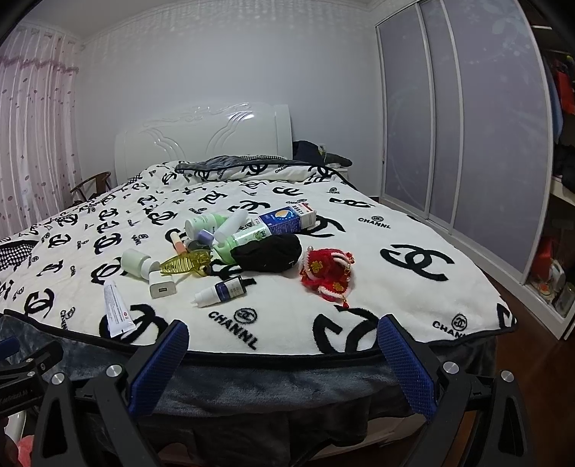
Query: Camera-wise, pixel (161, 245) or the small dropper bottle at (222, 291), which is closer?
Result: the small dropper bottle at (222, 291)
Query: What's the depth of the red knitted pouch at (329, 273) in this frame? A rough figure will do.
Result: roughly 290 millimeters
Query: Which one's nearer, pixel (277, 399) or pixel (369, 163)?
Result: pixel (277, 399)
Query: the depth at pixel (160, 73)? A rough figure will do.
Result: roughly 1671 millimeters
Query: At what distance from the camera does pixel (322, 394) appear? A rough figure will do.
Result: roughly 185 millimeters
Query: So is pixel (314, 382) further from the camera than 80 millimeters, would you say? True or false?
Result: true
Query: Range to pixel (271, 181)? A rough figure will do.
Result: roughly 941 millimeters
